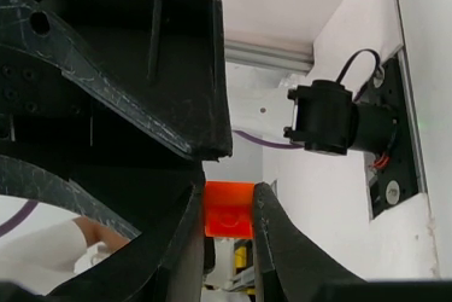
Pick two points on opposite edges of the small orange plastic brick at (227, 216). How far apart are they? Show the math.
Physical size ≈ 1.7 cm
Endpoints: (227, 237), (229, 182)
Size in the image = √((229 − 227)² + (237 − 182)²) = 55 px
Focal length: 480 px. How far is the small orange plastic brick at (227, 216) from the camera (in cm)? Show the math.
Depth = focal length × physical size / size in the image = 480 × 1.7 / 55 = 14.8 cm
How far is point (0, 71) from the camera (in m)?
0.200
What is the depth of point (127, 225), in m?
0.167
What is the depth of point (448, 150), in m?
0.513
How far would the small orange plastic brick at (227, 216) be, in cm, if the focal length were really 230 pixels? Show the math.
Depth = focal length × physical size / size in the image = 230 × 1.7 / 55 = 7.1 cm
